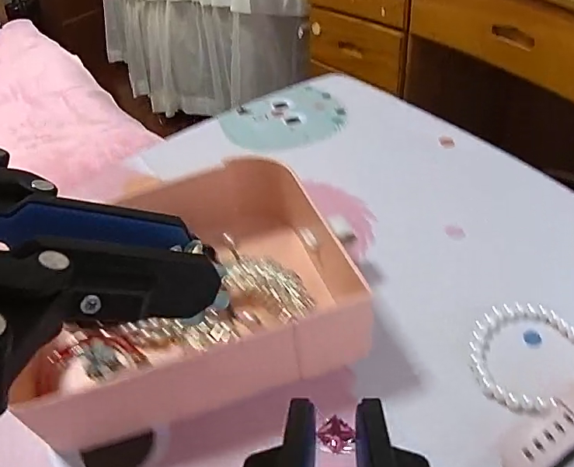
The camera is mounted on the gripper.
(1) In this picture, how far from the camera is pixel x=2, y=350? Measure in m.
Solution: 0.067 metres, roughly.
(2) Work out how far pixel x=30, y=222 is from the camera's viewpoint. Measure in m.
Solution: Somewhere near 0.113 metres.
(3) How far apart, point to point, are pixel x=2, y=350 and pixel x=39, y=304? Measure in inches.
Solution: Straight line: 0.7 inches.
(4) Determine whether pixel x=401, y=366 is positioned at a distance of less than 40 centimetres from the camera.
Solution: yep
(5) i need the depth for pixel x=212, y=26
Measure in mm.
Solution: The camera is 1353 millimetres from pixel x=212, y=26.
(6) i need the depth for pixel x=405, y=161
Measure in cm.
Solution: Depth: 35.6 centimetres.
